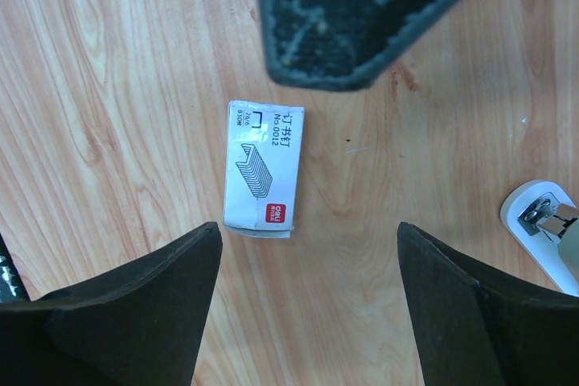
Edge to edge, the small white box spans 1.2 in.
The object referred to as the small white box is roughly 2.2 in long.
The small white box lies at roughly 5.6 in from the camera.
